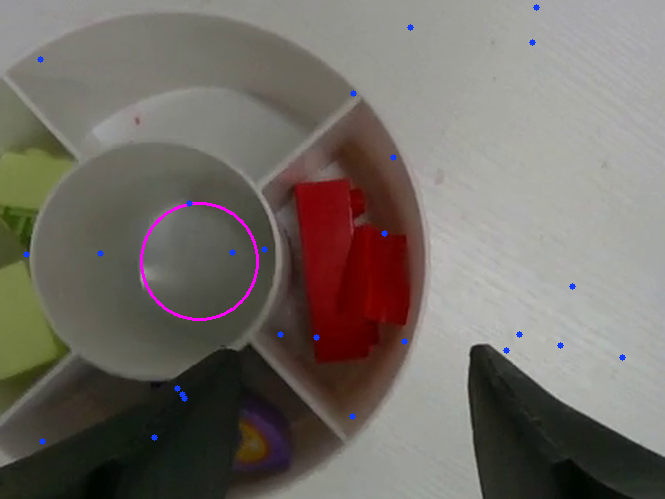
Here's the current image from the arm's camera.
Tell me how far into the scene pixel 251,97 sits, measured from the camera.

about 255 mm

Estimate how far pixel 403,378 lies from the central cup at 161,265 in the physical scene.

about 114 mm

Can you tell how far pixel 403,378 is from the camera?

about 285 mm

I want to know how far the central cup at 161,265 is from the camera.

about 257 mm

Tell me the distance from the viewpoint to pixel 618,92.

about 294 mm

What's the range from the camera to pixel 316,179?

about 224 mm

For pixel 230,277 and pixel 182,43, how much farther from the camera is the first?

about 47 mm

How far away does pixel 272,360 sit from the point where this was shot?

about 187 mm

